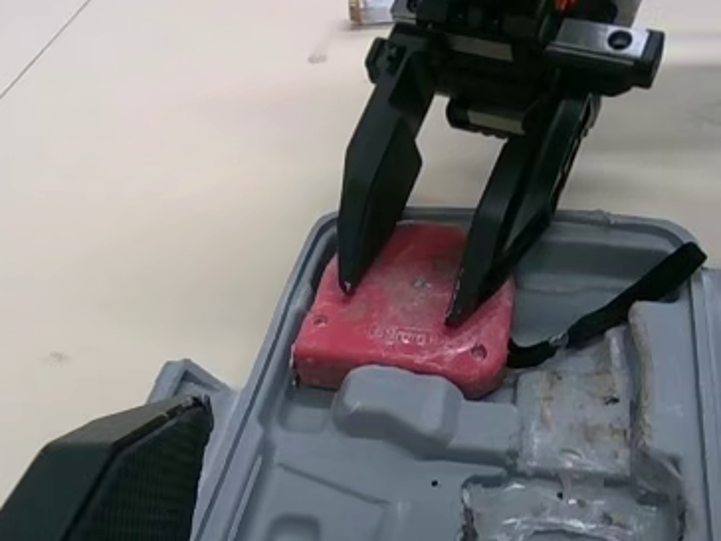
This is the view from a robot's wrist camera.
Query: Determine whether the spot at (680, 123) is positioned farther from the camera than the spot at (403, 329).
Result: yep
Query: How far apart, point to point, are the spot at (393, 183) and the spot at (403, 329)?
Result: approximately 0.046m
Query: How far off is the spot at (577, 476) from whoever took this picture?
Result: approximately 0.195m
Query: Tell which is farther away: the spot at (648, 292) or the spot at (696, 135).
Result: the spot at (696, 135)
